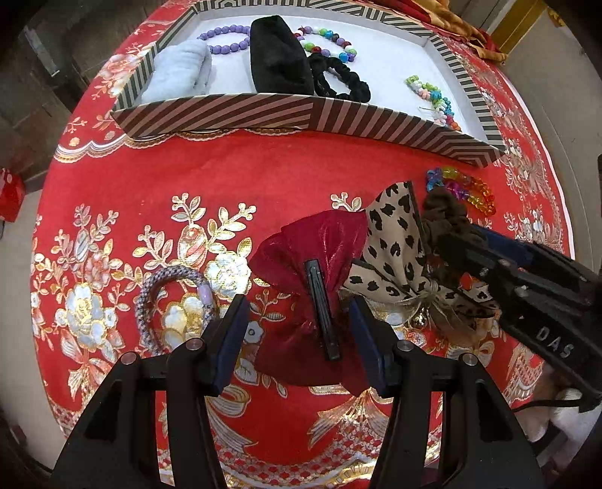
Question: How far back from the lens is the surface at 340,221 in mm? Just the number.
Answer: 120

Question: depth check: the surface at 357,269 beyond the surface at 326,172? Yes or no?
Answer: no

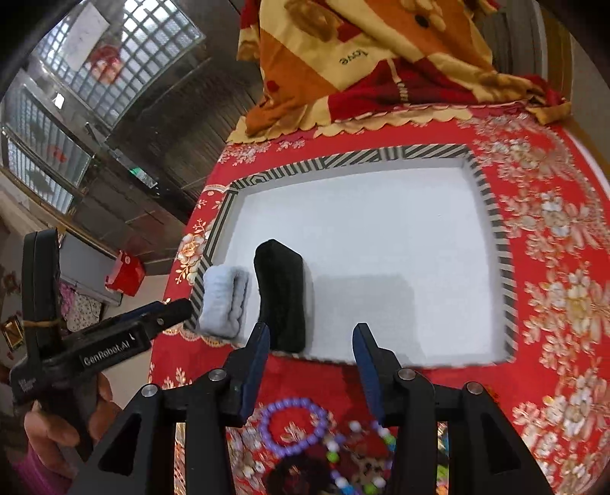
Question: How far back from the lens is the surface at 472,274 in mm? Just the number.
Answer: 178

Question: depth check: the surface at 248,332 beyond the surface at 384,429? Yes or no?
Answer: yes

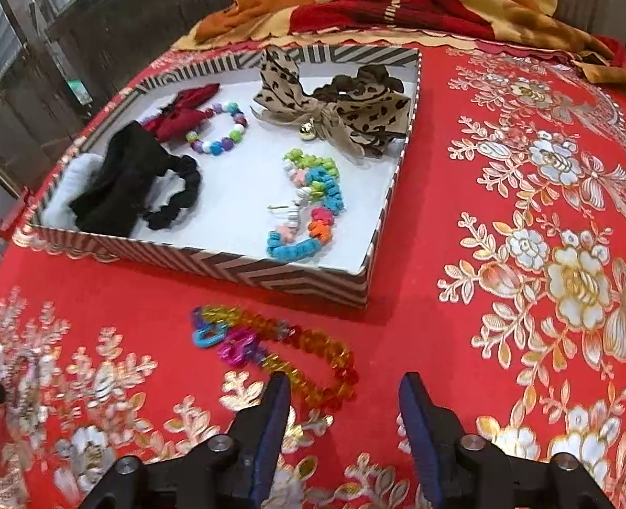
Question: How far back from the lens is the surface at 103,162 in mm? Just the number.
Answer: 210

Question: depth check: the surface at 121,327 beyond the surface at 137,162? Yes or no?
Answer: no

